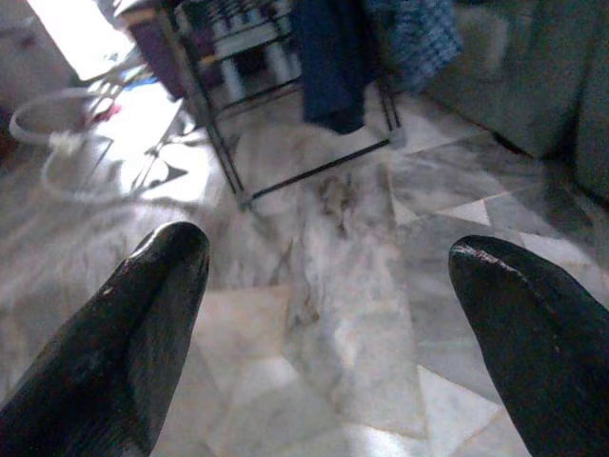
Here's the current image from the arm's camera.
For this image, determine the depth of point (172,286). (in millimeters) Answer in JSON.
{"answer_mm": 76}

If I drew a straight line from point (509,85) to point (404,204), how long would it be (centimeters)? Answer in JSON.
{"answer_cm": 42.5}

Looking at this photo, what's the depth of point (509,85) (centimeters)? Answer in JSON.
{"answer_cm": 105.3}

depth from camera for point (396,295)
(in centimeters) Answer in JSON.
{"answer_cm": 93.1}

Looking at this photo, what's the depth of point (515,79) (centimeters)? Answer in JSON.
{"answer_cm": 102.6}

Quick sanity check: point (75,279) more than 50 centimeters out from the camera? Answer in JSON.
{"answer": true}

